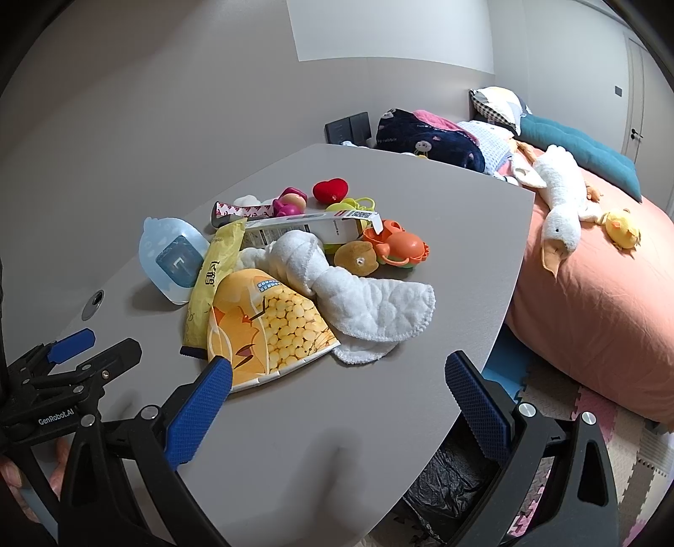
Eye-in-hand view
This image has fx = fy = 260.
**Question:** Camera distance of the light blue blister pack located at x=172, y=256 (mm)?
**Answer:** 245

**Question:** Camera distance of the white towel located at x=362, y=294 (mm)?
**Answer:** 195

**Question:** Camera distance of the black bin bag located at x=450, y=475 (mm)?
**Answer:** 593

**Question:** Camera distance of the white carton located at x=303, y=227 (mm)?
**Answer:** 239

